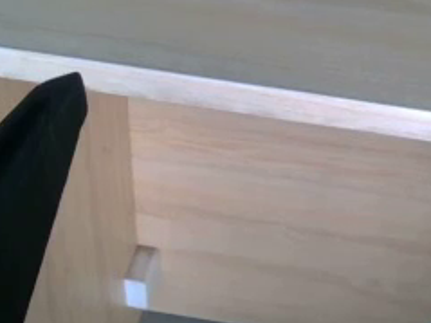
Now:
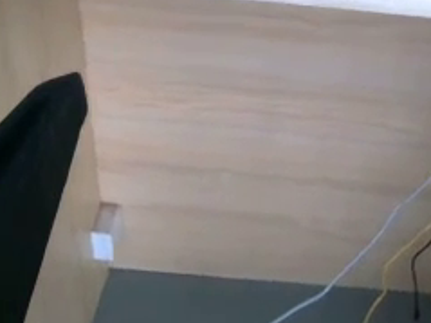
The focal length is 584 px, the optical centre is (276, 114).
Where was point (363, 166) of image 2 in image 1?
[429, 230]
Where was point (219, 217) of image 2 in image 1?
[263, 269]
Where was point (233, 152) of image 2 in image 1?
[284, 205]
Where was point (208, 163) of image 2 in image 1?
[255, 214]
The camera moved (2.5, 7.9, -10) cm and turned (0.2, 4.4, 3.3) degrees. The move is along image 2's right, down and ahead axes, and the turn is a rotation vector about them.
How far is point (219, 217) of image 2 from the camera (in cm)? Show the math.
Match in image 1: (263, 269)
Lens distortion: small
Corrected for the turn = (263, 269) rotated by (-0.2, -4.4, -3.3) degrees = (227, 274)
Parallax in y = 274 − 217 = 57 px
Pixels from centre = 274 − 114 = 160 px
Depth = (focal length × move down − pixels from centre × move ahead) ÷ parallax = (584 × 7.9 − 160 × (-10)) ÷ 57 = (4613.6 − (-1600)) ÷ 57 = 6213.6 ÷ 57 = 109.0 cm
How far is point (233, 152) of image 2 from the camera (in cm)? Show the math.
Match in image 1: (284, 205)
Lens distortion: small
Corrected for the turn = (284, 205) rotated by (-0.2, -4.4, -3.3) degrees = (244, 208)
Parallax in y = 208 − 152 = 56 px
Pixels from centre = 208 − 114 = 94 px
Depth = (focal length × move down − pixels from centre × move ahead) ÷ parallax = (584 × 7.9 − 94 × (-10)) ÷ 56 = (4613.6 − (-940)) ÷ 56 = 5553.6 ÷ 56 = 99.2 cm
